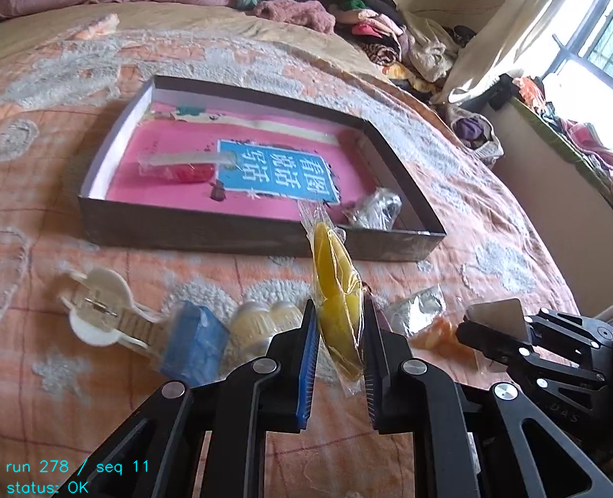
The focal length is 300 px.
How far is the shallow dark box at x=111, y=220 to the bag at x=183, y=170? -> 8.3 centimetres
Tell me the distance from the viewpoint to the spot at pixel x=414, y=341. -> 22.5 centimetres
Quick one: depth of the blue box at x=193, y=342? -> 13.8 centimetres
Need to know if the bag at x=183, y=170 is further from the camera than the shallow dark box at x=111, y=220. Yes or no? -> Yes
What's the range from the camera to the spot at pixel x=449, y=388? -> 6.4 centimetres
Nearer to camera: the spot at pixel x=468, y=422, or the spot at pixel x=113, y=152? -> The spot at pixel x=468, y=422
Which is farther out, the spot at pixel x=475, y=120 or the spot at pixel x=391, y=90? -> The spot at pixel x=475, y=120
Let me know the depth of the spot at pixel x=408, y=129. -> 56.5 centimetres
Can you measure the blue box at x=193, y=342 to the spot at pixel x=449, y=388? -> 12.0 centimetres
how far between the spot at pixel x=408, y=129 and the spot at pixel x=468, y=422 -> 61.1 centimetres
